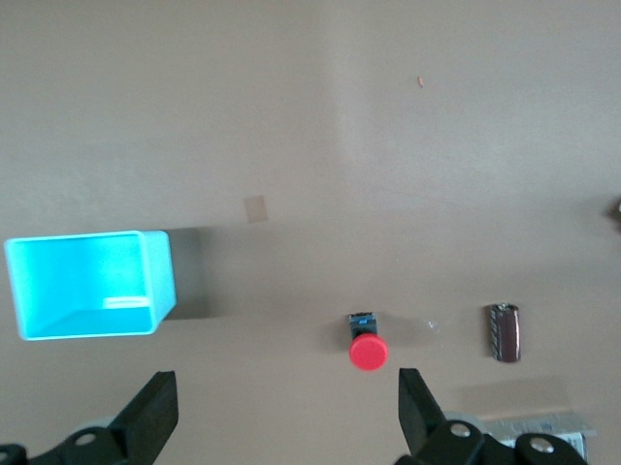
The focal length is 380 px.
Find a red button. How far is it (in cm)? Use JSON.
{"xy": [368, 352], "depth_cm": 37.6}
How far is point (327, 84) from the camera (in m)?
0.417
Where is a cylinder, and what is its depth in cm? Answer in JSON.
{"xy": [505, 332], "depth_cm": 42.7}
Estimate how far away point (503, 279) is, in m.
0.435
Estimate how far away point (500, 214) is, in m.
0.426
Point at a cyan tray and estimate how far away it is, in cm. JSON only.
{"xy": [160, 276], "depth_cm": 41.2}
